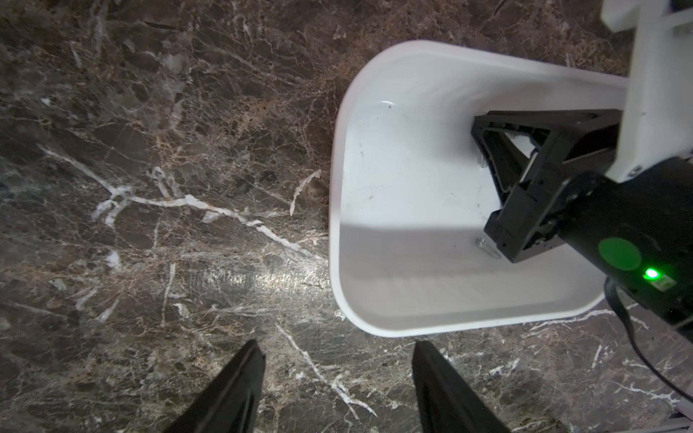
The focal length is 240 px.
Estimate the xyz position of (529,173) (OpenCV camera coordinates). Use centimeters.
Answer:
(10.2, -2.1, 13.0)

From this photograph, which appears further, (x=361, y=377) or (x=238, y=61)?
(x=361, y=377)

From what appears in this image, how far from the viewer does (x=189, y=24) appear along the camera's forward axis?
5.84 inches

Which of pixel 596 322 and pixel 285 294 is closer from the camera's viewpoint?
pixel 285 294

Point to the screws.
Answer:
(488, 249)

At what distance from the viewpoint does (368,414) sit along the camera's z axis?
0.885ft

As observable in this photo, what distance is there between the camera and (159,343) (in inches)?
7.79

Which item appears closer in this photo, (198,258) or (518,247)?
(518,247)

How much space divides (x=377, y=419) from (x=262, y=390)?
0.456 ft

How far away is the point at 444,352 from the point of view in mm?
269

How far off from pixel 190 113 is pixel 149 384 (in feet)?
0.695

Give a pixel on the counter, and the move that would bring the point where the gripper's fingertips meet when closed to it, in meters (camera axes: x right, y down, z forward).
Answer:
(156,195), offset (-0.127, -0.064, 0.074)

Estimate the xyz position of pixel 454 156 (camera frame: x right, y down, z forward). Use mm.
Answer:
(97, -47, 204)

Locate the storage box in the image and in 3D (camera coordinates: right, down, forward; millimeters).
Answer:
(335, 225), at (-2, 5, 131)

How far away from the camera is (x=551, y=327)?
11.73 inches

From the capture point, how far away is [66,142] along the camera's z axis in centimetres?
15.1

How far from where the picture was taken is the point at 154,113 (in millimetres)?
157

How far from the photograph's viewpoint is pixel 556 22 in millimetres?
197

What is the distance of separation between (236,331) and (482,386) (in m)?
0.300

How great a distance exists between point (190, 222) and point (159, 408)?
0.166 meters
